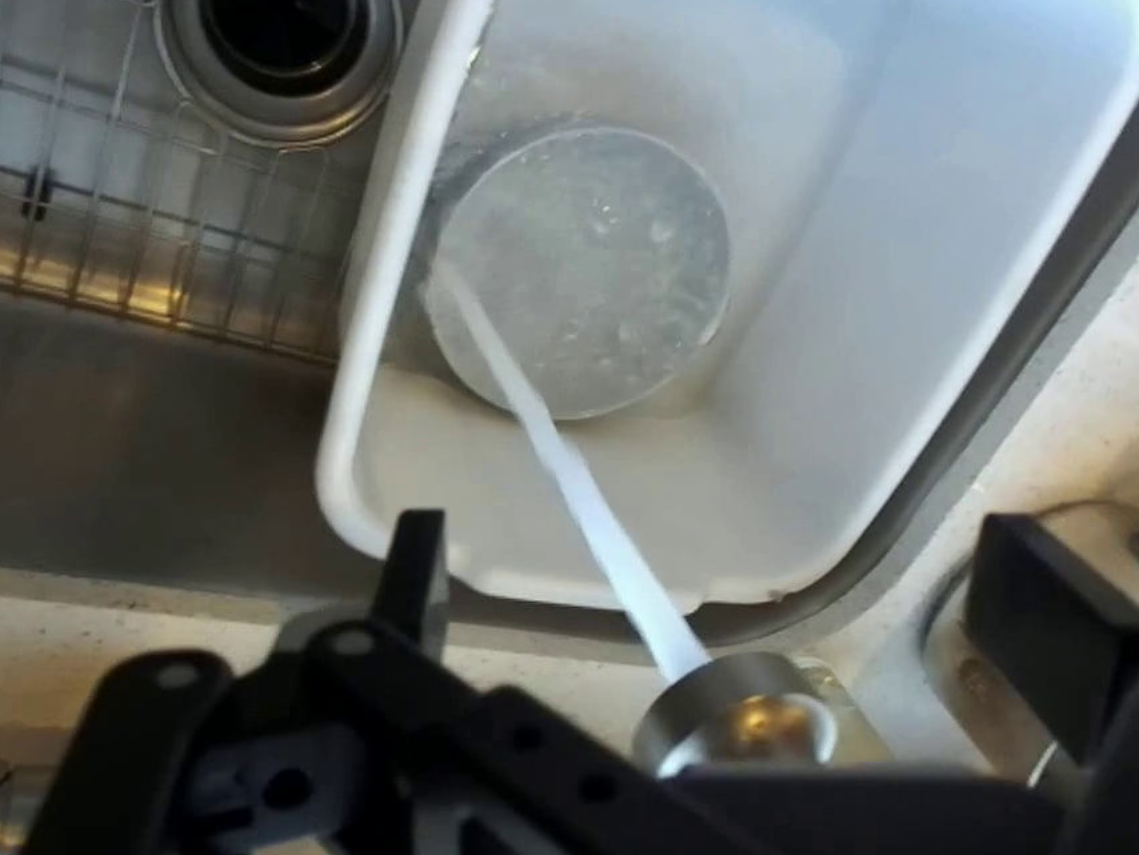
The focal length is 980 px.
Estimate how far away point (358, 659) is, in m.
0.111
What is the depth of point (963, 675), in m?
0.532
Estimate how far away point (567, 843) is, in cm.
7.8
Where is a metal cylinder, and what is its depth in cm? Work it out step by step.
Location: (742, 712)
Endpoints: (643, 719), (824, 704)
Apparent size = √((824 - 643)² + (719 - 704)²) = 182 px
True size ≈ 4.6 cm
Distance from the camera = focal length × true size / apparent size = 980 × 4.6 / 182 = 24.8 cm
